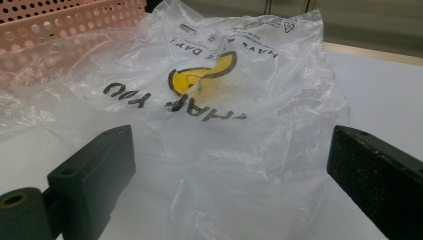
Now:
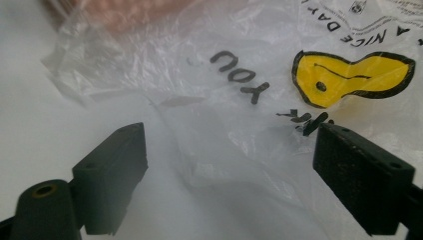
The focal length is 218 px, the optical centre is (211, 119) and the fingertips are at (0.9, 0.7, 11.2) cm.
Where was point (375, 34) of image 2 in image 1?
[222, 48]
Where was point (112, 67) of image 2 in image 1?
[7, 113]
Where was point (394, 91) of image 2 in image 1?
[228, 70]
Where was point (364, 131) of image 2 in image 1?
[218, 99]
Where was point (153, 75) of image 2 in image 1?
[51, 112]
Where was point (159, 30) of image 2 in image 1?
[53, 81]
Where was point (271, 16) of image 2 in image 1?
[150, 54]
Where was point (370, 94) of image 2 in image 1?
[214, 75]
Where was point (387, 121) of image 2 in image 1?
[231, 89]
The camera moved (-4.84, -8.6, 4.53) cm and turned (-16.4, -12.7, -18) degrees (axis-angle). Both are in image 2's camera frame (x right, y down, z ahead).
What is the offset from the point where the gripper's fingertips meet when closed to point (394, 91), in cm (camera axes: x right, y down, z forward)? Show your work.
Match in image 1: (228, 70)
Lens distortion: small
Corrected for the turn = (228, 70) rotated by (16.4, 12.7, 18) degrees = (311, 12)
Disparity in x = 311 - 394 = -83 px
Pixels from centre = 311 - 211 = 100 px
Depth = (focal length * move right - pixels from centre * move ahead) / disparity = (218 * (-4.84) - 100 * 4.53) / (-83) = (-1055.12 - 453) / (-83) = -1508.12 / (-83) = 18.2 cm
Right of the camera: about 15.5 cm
Down from the camera: about -2.4 cm
From the fingertips = (right, down, depth) - fingertips = (15.5, -2.4, 18.2) - (0.9, 0.7, 11.2) = (14.6, -3.1, 7.0) cm
Is that point where the fingertips would close? no
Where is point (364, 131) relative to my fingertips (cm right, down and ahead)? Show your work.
Match in image 1: (218, 99)
Lens distortion: small
Corrected for the turn = (218, 99) rotated by (16.4, 12.7, 18) degrees = (286, 43)
Disparity in y = 43 - 131 = -88 px
Pixels from centre = 43 - 119 = -76 px
Depth = (focal length * move down - pixels from centre * move ahead) / disparity = (218 * (-8.6) - (-76) * 4.53) / (-88) = (-1874.8 - (-344.28)) / (-88) = -1530.52 / (-88) = 17.4 cm
Right of the camera: about 12.4 cm
Down from the camera: about 1.0 cm
From the fingertips = (right, down, depth) - fingertips = (12.4, 1.0, 17.4) - (0.9, 0.7, 11.2) = (11.5, 0.3, 6.2) cm
Is that point where the fingertips would close? no
